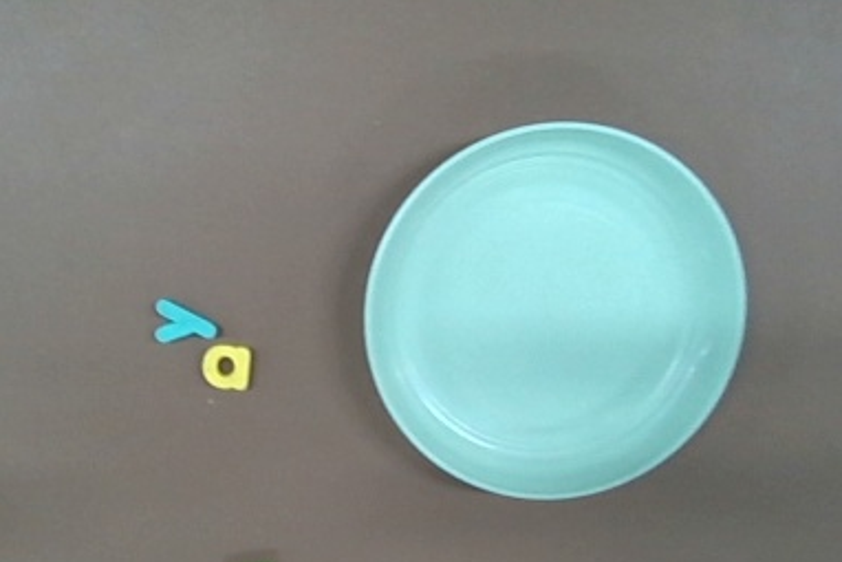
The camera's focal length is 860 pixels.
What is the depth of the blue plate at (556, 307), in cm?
44.9
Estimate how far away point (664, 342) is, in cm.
46.6
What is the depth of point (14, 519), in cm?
49.9
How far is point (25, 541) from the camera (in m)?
0.502
